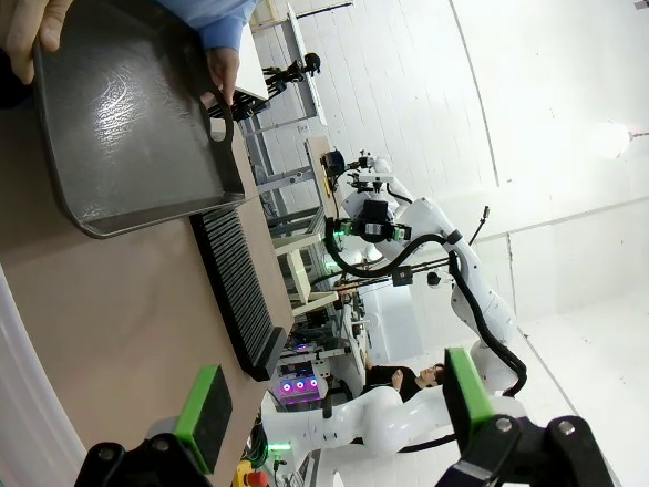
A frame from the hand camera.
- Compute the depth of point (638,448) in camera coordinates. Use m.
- 2.31 meters.
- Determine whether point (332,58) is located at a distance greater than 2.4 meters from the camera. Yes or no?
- Yes.
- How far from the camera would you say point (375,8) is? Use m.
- 3.83 meters.
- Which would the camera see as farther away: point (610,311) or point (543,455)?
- Point (610,311).
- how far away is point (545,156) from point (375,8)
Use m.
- 2.51 meters.
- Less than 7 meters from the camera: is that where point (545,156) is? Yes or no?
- Yes.
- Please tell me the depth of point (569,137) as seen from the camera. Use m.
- 3.93 meters.
